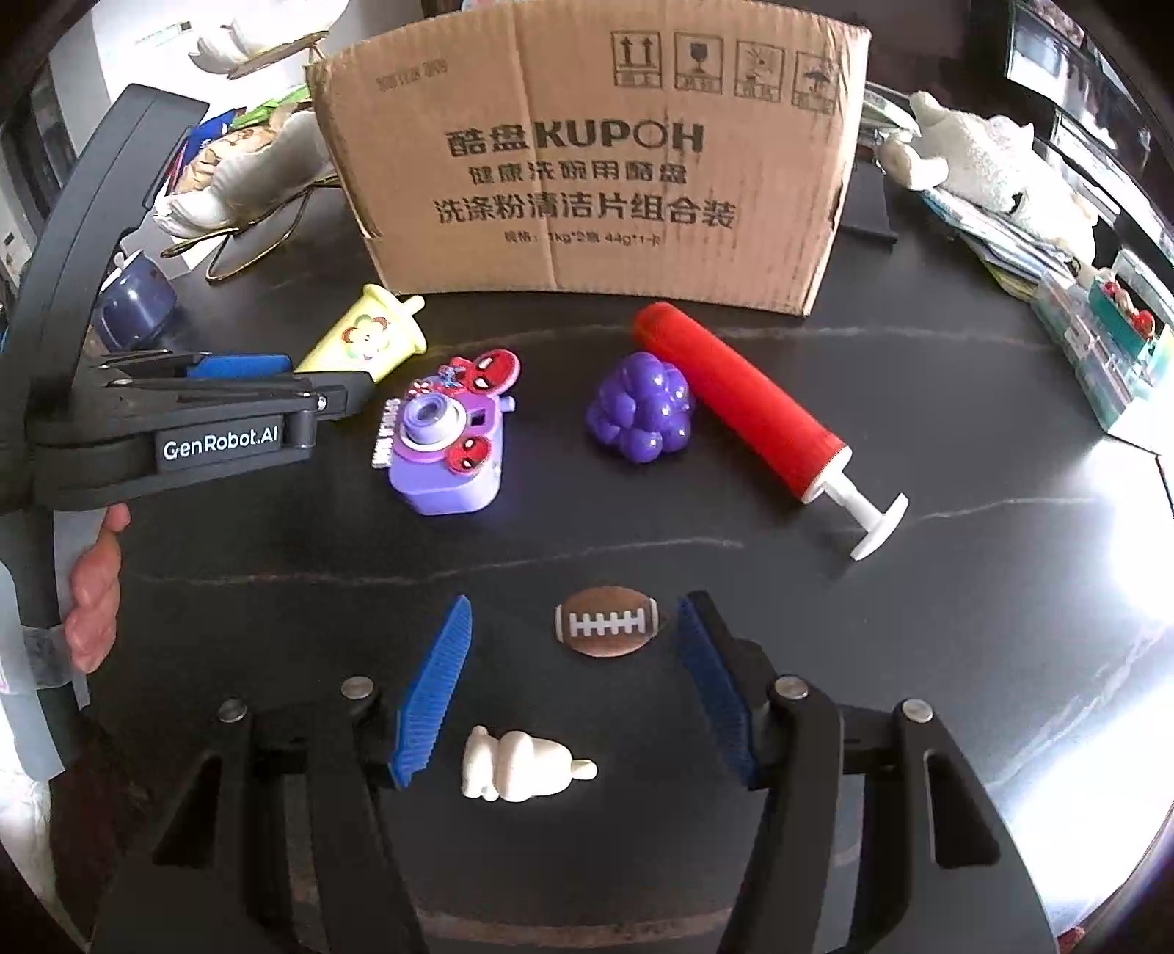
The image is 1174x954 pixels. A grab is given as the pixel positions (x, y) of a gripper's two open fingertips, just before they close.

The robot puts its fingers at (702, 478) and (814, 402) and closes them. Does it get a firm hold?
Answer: Yes

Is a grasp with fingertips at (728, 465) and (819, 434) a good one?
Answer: Yes

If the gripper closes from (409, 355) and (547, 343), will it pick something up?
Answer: No

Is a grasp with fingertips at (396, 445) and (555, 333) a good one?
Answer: No

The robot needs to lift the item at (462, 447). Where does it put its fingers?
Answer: [[363, 488], [558, 384]]

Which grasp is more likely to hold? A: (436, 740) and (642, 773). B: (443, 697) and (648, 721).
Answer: A

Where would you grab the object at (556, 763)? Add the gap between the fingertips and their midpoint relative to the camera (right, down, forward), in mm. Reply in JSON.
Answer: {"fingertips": [[533, 830], [537, 698]], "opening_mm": 41, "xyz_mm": [-11, 81, 108]}

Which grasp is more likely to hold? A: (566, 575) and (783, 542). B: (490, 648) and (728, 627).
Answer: B

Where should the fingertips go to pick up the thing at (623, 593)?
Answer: [[605, 564], [610, 694]]

